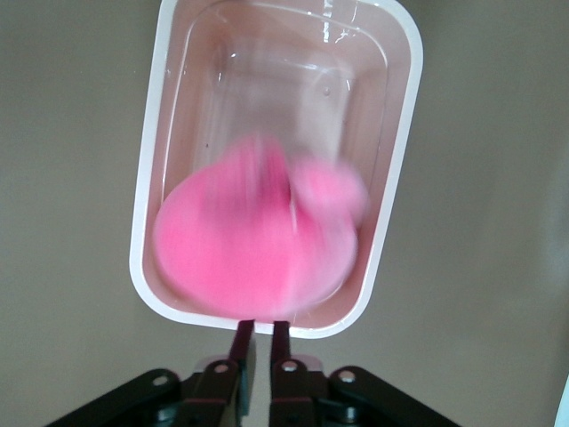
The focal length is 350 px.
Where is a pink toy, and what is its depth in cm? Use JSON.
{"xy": [255, 240], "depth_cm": 26.3}
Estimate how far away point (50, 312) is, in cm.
45.9
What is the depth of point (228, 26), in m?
0.386
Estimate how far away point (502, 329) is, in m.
0.523
